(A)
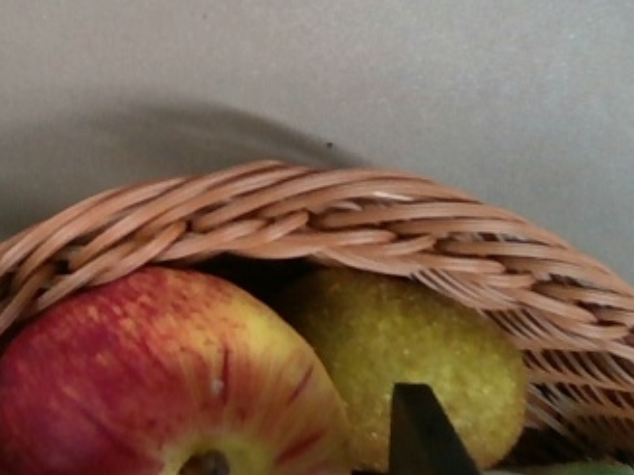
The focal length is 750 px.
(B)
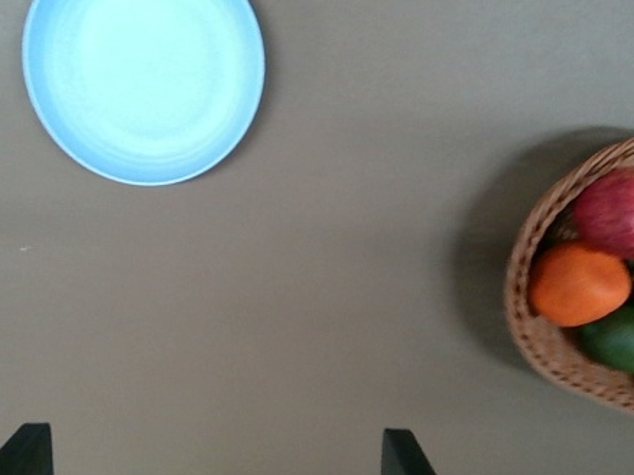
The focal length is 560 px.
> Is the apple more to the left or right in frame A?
Left.
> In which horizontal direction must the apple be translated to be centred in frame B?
Left.
